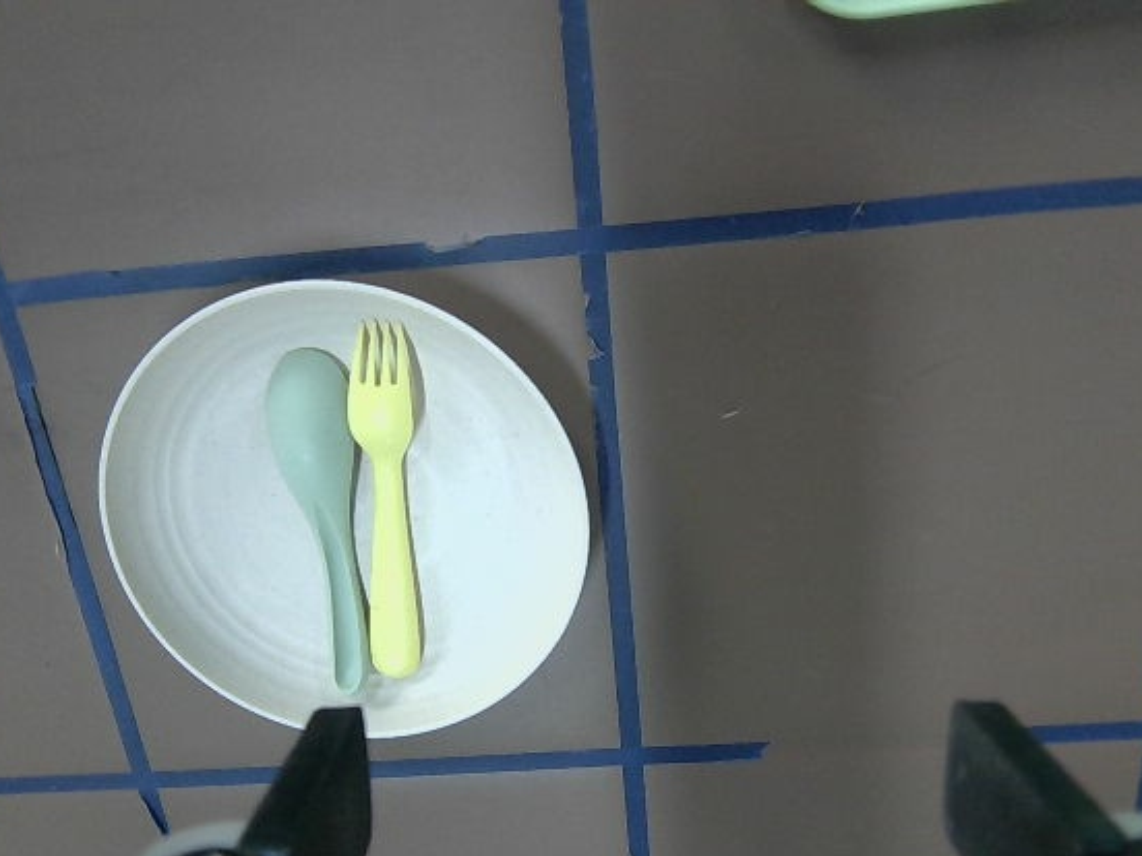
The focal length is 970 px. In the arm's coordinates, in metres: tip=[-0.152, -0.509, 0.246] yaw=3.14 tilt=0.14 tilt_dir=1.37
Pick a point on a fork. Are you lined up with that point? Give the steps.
Fork: pixel (383, 367)
Where the gripper would land: (642, 384)
Gap right in the picture ~ -0.101 m
Gap up in the picture ~ 0.012 m
Picture right, in the arm's axes = (cos(yaw), sin(yaw)) = (cos(3.14), sin(3.14)) = (-1.000, 0.002)
Picture up, in the arm's axes = (-sin(yaw), cos(yaw)) = (-0.002, -1.000)
Move = gap right * picture right + gap up * picture up = -0.101 * (-1.000, 0.002) + 0.012 * (-0.002, -1.000) = (0.101, -0.012) m
New position = tip + move = (-0.152, -0.509) + (0.101, -0.012) = (-0.051, -0.521) m
Length of the move = sqrt(0.101**2 + (-0.012)**2) = 0.102 m
Lined up (within 0.02 m)? 0.102 >= 0.02, so no
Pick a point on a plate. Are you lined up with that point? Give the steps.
Plate: pixel (212, 546)
Where the gripper would land: (642, 384)
Gap right in the picture ~ -0.186 m
Gap up in the picture ~ -0.068 m
Picture right, in the arm's axes = (cos(yaw), sin(yaw)) = (cos(3.14), sin(3.14)) = (-1.000, 0.002)
Picture up, in the arm's axes = (-sin(yaw), cos(yaw)) = (-0.002, -1.000)
Move = gap right * picture right + gap up * picture up = -0.186 * (-1.000, 0.002) + (-0.068) * (-0.002, -1.000) = (0.186, 0.068) m
New position = tip + move = (-0.152, -0.509) + (0.186, 0.068) = (0.034, -0.441) m
Length of the move = sqrt(0.186**2 + 0.068**2) = 0.198 m
Lined up (within 0.02 m)? 0.198 >= 0.02, so no
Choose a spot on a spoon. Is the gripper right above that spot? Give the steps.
Spoon: pixel (313, 445)
Where the gripper would land: (642, 384)
Gap right in the picture ~ -0.131 m
Gap up in the picture ~ -0.019 m
Picture right, in the arm's axes = (cos(yaw), sin(yaw)) = (cos(3.14), sin(3.14)) = (-1.000, 0.002)
Picture up, in the arm's axes = (-sin(yaw), cos(yaw)) = (-0.002, -1.000)
Move = gap right * picture right + gap up * picture up = -0.131 * (-1.000, 0.002) + (-0.019) * (-0.002, -1.000) = (0.131, 0.019) m
New position = tip + move = (-0.152, -0.509) + (0.131, 0.019) = (-0.021, -0.490) m
Length of the move = sqrt(0.131**2 + 0.019**2) = 0.132 m
Lined up (within 0.02 m)? 0.132 >= 0.02, so no
